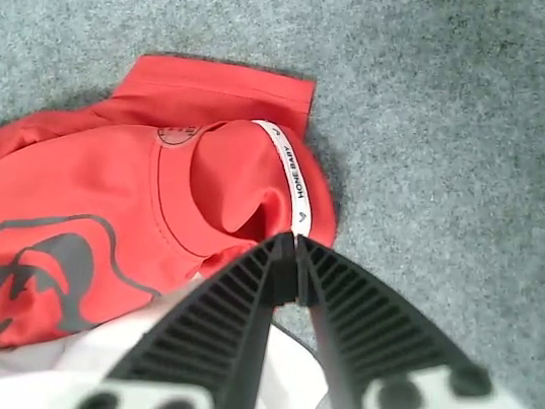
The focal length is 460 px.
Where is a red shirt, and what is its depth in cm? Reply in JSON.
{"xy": [122, 186], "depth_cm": 21.8}
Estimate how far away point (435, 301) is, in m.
0.253
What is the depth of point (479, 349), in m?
0.251
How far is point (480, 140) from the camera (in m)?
0.244
